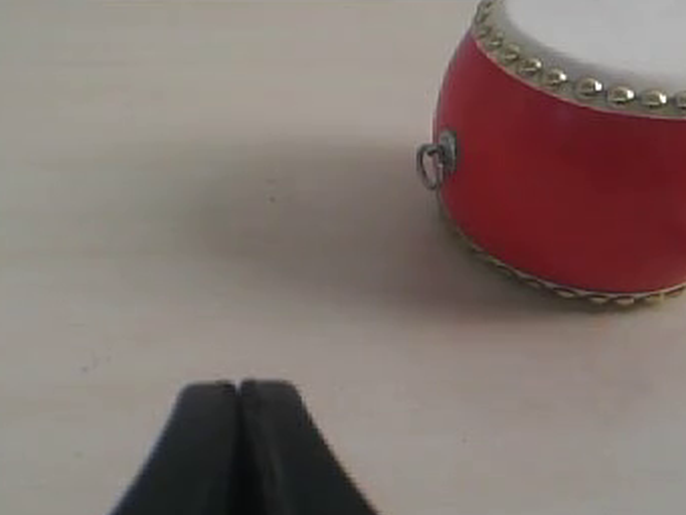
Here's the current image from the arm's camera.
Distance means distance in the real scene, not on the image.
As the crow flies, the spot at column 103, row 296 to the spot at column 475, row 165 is 16 cm.
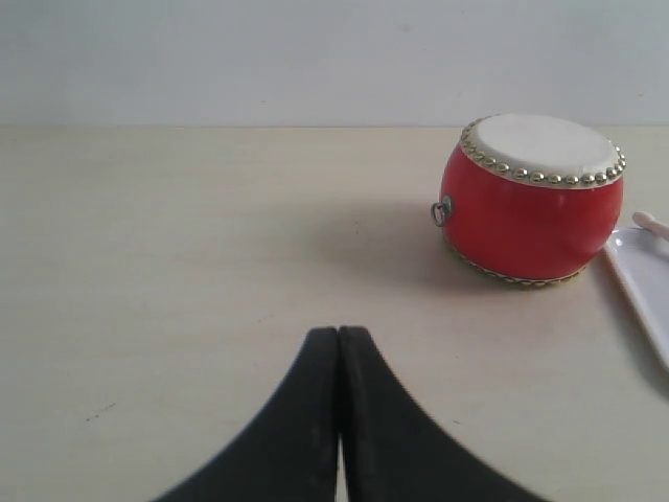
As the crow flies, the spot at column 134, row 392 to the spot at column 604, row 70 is 66 cm.
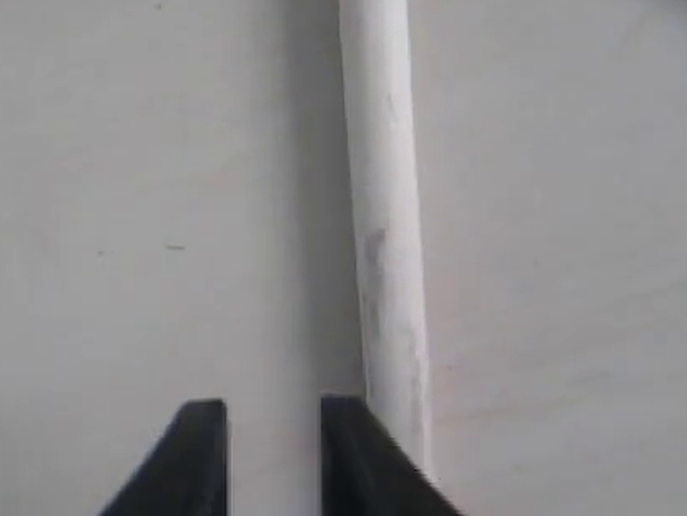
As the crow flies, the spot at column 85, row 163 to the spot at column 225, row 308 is 4 cm.
